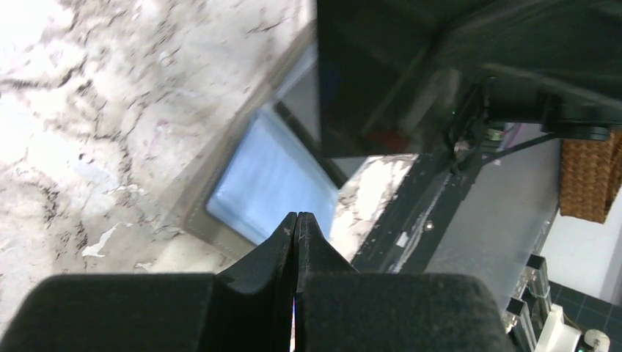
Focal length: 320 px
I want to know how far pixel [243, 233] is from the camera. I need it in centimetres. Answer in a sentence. Along the camera's viewing axis, pixel [243, 233] is 17.5 cm out.
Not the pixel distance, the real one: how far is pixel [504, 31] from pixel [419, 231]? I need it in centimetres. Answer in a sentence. The real-world distance between pixel [504, 31] and pixel [419, 231] is approximately 29.2 cm.
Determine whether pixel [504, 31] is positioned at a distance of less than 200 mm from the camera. yep
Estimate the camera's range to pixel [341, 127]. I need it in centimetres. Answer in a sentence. The depth of pixel [341, 127] is 12.6 cm.
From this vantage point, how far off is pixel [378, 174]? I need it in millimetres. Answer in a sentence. Looking through the camera, pixel [378, 174] is about 289 mm away.
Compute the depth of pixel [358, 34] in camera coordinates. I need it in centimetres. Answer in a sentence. The z-distance from the camera to pixel [358, 34] is 8.9 cm.
